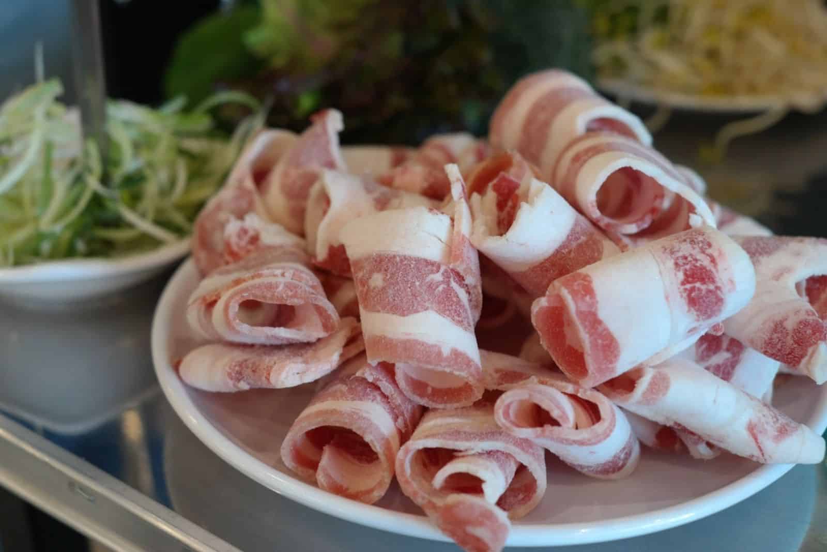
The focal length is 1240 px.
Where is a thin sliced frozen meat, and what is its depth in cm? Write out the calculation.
Position in the image: (419, 298)
Endpoints: (399, 209), (446, 405)
Size in pixels = √((446 - 399)² + (405 - 209)²) = 202 px
Actual size ≈ 5.8 cm
Distance = focal length × actual size / size in pixels = 1240 × 5.8 / 202 = 35.6 cm
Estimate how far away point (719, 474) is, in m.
0.36
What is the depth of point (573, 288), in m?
0.34
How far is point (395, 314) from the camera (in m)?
0.35
